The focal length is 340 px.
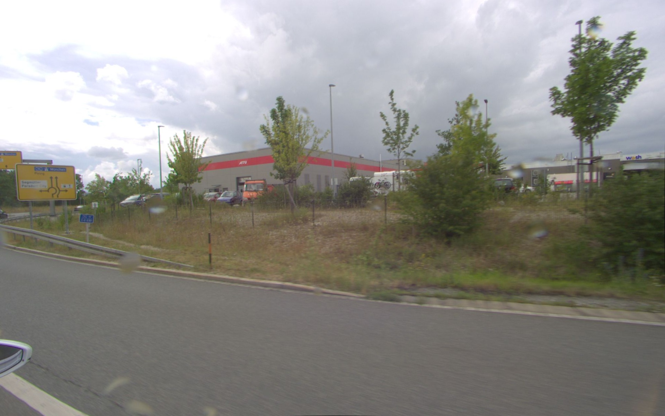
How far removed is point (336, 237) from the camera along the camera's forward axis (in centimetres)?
1227

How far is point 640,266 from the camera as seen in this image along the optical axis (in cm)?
742

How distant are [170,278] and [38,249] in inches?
372

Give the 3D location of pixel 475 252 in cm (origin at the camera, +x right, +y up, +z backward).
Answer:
(406, -105, -965)

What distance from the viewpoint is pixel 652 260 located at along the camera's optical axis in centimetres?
697

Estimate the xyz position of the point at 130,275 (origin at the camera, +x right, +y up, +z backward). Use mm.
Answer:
(-5028, -1459, -8445)

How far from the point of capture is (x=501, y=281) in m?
6.97

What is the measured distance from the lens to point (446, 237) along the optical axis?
1090 centimetres

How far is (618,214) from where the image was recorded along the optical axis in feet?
23.8

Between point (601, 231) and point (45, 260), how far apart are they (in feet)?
51.9

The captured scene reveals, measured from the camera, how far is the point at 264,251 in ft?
37.2

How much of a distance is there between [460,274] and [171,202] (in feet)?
93.7

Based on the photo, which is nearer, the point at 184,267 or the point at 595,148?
the point at 184,267

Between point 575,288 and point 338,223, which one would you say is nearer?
point 575,288

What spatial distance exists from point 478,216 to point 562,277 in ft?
11.1

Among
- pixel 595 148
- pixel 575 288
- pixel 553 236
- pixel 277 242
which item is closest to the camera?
pixel 575 288

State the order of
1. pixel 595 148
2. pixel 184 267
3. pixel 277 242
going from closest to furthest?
1. pixel 184 267
2. pixel 277 242
3. pixel 595 148

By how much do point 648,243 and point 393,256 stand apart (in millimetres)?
5598

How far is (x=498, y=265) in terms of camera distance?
8.81 metres

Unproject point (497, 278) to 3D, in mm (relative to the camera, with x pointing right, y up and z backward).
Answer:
(3410, -1278, -7027)

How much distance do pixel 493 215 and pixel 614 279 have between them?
247 inches

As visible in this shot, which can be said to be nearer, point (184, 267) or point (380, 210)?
point (184, 267)

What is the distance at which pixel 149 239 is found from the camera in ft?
49.8
